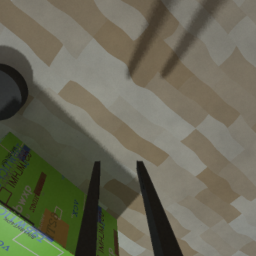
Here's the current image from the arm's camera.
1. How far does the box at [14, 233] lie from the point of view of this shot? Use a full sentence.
The image puts the box at [14, 233] at a depth of 0.192 m.
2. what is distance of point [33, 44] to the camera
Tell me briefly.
The camera depth at point [33, 44] is 0.202 m.
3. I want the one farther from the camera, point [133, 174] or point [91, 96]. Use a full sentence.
Between point [133, 174] and point [91, 96], the more distant from the lens is point [133, 174].
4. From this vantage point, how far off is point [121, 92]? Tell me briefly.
From the lens, point [121, 92] is about 0.233 m away.
